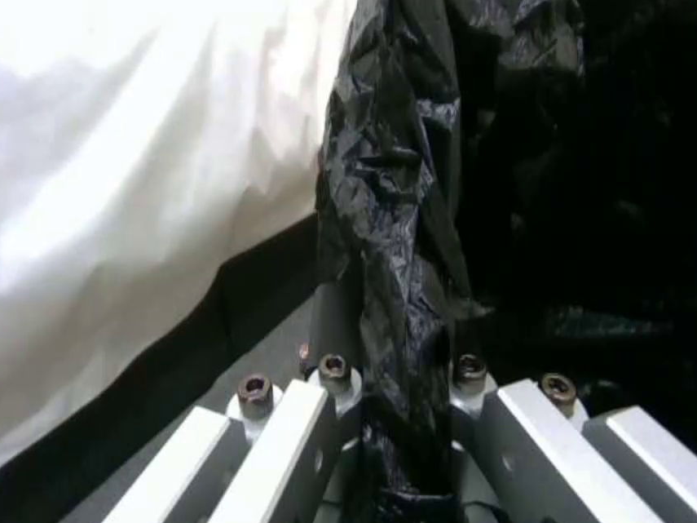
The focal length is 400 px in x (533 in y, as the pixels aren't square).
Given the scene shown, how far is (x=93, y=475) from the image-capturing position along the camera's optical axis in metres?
0.317

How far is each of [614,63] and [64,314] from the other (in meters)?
0.284

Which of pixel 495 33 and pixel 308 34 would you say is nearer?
pixel 495 33

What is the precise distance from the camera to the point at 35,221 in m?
0.199

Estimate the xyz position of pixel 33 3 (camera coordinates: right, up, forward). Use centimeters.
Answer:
(-15.4, 9.4, 19.3)

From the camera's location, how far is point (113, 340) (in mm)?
266

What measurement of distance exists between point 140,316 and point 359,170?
0.220m

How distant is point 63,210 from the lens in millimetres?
207

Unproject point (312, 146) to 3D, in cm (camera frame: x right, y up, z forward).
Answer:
(-3.1, 7.5, 34.8)

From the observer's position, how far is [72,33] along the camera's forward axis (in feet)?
0.673

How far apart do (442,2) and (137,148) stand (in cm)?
18.3

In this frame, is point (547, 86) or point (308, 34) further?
point (308, 34)

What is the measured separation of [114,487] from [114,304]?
158 mm

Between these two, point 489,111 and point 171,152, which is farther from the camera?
point 171,152

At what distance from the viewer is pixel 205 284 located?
13.08 inches

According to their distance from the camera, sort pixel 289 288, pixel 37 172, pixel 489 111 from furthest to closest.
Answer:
pixel 289 288 → pixel 37 172 → pixel 489 111

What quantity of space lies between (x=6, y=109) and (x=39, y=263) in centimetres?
5.7

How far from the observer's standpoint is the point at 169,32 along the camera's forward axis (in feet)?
0.794

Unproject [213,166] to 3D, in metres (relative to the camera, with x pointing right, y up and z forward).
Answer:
(-0.091, 0.048, 0.269)

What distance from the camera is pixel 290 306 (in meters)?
0.477

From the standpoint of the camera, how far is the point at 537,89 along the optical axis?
15.3cm

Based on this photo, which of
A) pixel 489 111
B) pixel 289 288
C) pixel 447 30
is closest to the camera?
pixel 447 30

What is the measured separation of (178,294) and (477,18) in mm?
251
